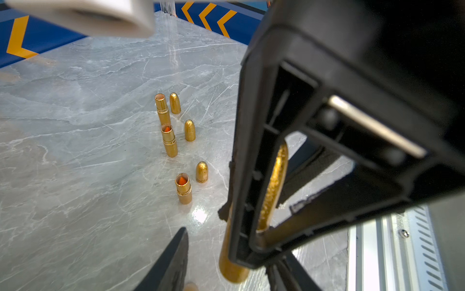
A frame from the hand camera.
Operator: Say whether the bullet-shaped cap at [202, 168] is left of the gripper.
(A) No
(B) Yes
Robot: B
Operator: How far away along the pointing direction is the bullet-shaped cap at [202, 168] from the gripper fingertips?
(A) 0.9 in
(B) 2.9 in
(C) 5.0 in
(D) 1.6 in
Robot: C
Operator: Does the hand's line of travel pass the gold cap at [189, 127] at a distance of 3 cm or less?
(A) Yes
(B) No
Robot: B
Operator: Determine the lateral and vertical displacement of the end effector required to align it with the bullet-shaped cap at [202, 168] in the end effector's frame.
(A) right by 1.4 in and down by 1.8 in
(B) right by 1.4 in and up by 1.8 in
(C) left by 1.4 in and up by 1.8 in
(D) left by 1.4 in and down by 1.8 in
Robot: D
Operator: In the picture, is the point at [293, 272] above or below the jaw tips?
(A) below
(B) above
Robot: A
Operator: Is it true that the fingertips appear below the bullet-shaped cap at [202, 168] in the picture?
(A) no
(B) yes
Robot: B
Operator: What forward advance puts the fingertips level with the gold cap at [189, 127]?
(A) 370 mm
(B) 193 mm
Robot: B
